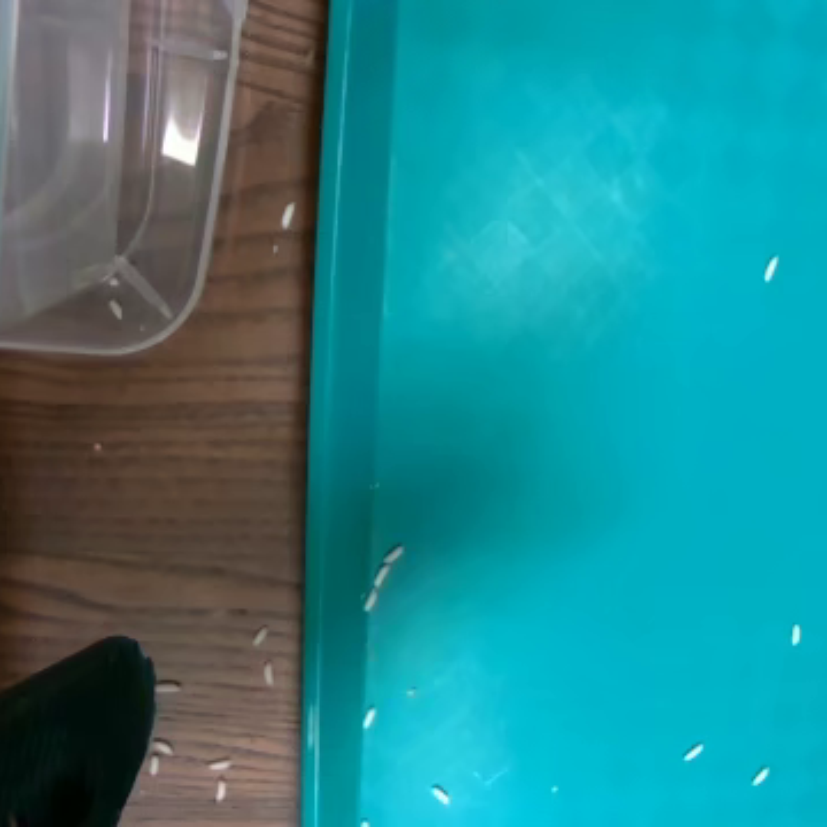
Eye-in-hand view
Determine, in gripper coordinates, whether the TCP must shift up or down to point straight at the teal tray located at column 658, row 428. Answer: Down.
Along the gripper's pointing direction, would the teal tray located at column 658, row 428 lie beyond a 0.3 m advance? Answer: No.
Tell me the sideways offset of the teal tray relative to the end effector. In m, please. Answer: Right: 0.043 m.
